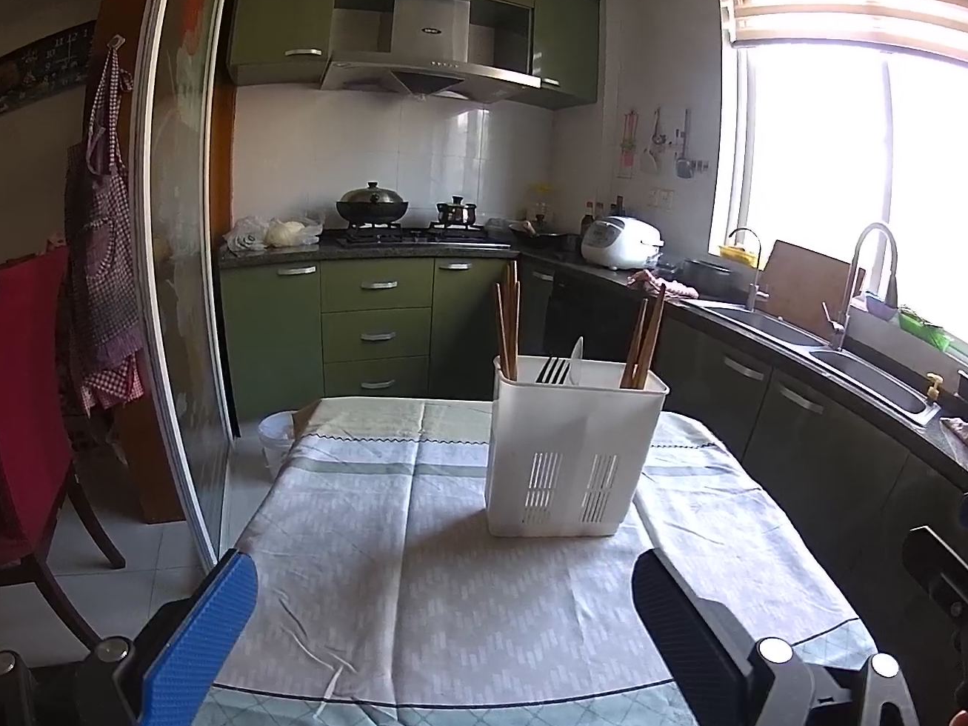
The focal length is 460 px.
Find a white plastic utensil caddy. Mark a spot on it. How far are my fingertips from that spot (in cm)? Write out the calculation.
Where the fingertips would meet: pixel (443, 547), depth ≈ 13.1 cm
White plastic utensil caddy: pixel (569, 455), depth ≈ 37.3 cm
Ahead = object depth - fingertip depth = 37.3 - 13.1 = 24.2 cm
Right of the fingertips ≈ 10.5 cm
Down from the fingertips ≈ -1.2 cm
Straight-line distance = √(ahead² + right² + down²) = √(24.2² + 10.5² + (-1.2)²) = 26.4 cm
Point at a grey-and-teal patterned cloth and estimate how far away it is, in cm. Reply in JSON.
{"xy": [447, 609], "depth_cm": 34.2}
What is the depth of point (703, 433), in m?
0.631
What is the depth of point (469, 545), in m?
0.409
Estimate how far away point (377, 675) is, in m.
0.284
